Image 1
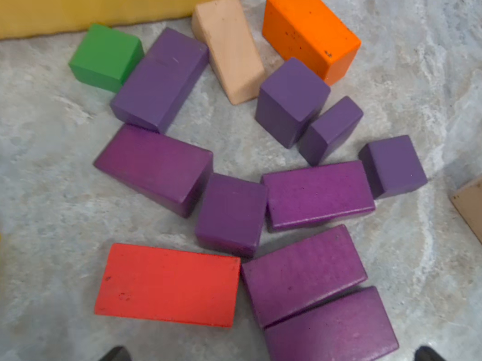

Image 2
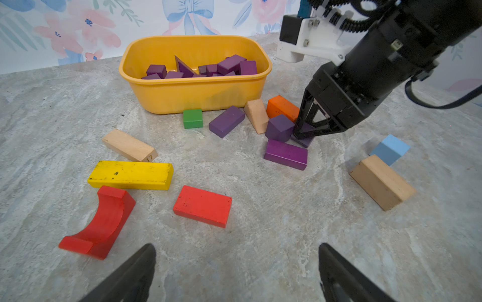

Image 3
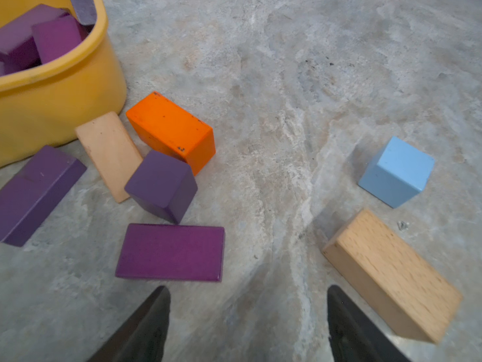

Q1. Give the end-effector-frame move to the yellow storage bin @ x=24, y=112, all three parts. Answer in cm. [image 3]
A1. Left: 13.9 cm; up: 5.6 cm; forward: 7.4 cm.

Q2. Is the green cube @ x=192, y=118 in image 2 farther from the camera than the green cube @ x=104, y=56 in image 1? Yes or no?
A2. Yes.

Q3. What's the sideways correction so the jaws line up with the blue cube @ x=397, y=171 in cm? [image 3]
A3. Right: 9.6 cm.

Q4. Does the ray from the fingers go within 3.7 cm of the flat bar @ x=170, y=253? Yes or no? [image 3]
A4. No.

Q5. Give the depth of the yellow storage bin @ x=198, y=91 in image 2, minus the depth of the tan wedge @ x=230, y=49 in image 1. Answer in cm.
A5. 6.3 cm.

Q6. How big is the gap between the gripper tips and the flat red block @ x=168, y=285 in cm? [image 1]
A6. 6.8 cm.

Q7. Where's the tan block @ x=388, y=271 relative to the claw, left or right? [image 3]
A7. Right.

